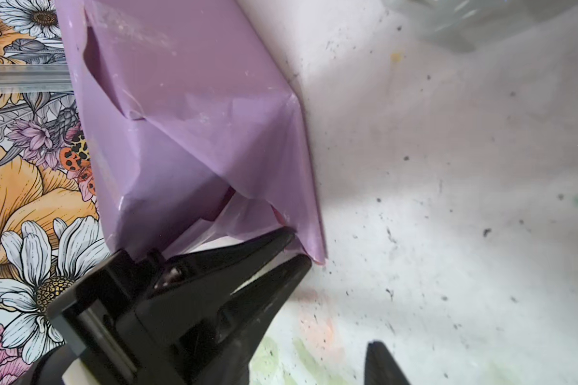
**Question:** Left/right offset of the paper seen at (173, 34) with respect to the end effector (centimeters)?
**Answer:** 6.0 cm left

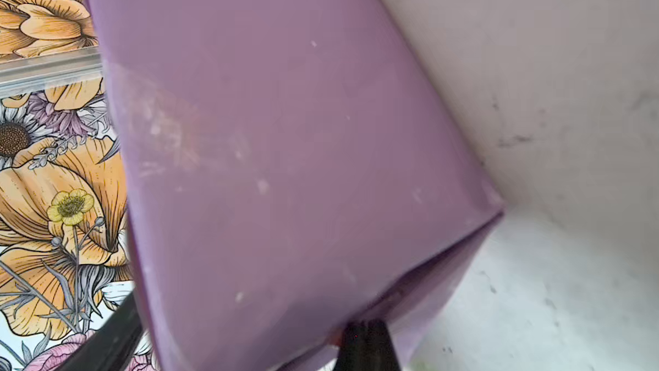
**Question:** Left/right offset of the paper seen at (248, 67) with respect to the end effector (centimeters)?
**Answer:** 2.8 cm left

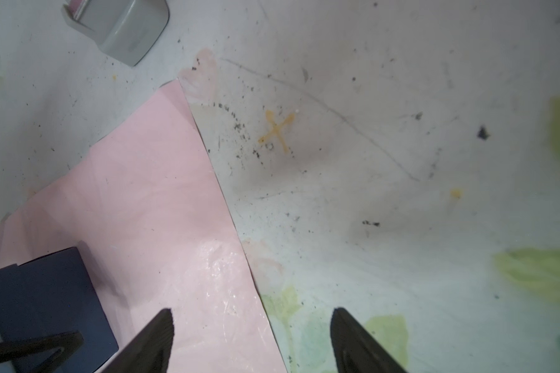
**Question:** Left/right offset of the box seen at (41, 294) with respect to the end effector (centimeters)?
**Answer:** 20.9 cm left

